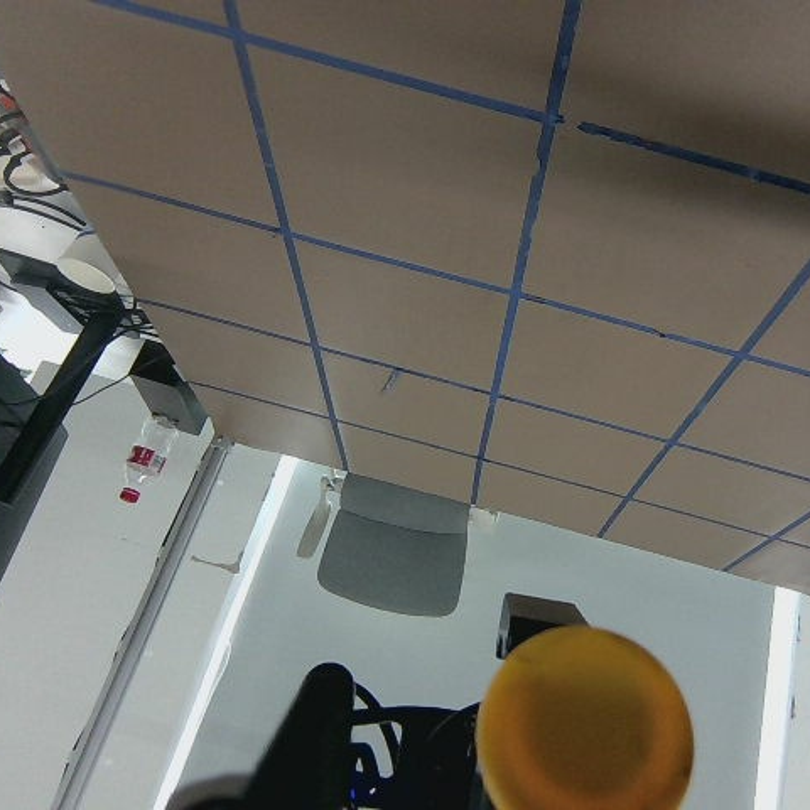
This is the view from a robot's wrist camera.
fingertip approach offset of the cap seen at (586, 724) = 0.6 cm
